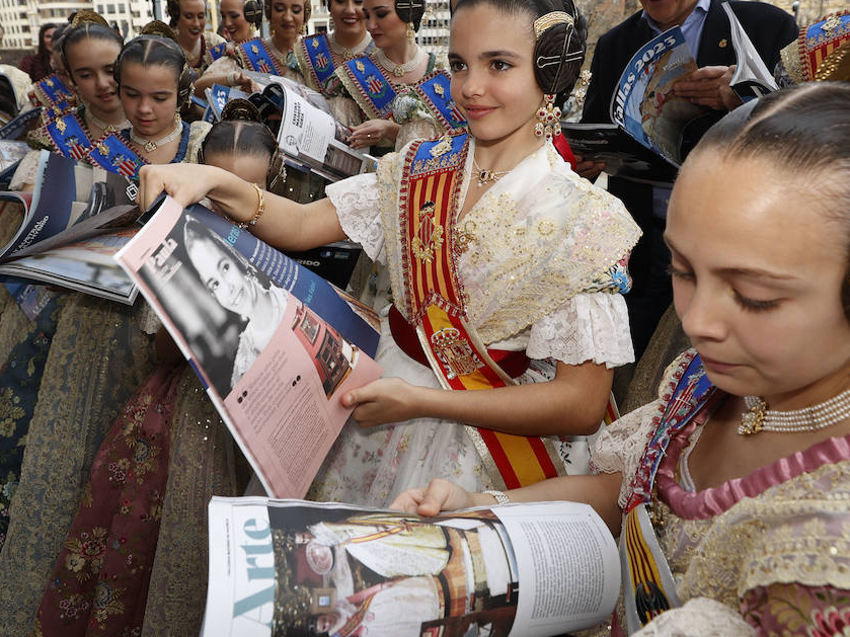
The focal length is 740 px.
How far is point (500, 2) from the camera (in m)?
0.824
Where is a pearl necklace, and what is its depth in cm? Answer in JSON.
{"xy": [821, 409], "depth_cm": 54.1}
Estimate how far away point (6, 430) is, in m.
1.178
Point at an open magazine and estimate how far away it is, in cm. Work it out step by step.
Location: (254, 337)
Endpoints: (162, 204), (329, 446)
Apparent size = sqrt((329 - 162)**2 + (446 - 204)**2) = 294 px
True size ~ 29.0 cm
Depth = focal length * true size / apparent size = 740 * 29.0 / 294 = 73.0 cm
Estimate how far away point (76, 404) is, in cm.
111.0
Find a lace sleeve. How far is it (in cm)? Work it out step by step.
Location: (584, 331)
Endpoints: (527, 340), (627, 326)
Apparent size = sqrt((627 - 527)**2 + (340 - 326)**2) = 101 px
True size ~ 10.6 cm
Depth = focal length * true size / apparent size = 740 * 10.6 / 101 = 77.7 cm
